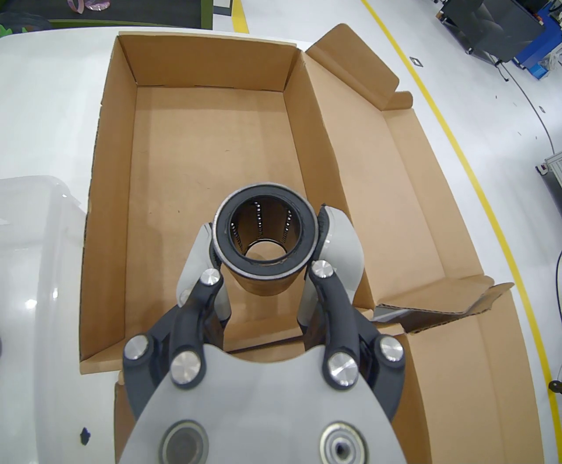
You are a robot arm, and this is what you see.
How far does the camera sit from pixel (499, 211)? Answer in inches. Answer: The camera is 52.8 inches from pixel (499, 211).
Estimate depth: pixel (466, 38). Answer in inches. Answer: Roughly 88.0 inches.
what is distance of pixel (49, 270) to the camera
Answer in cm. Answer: It's roughly 11.0 centimeters from the lens.
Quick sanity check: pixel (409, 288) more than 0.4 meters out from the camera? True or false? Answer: false
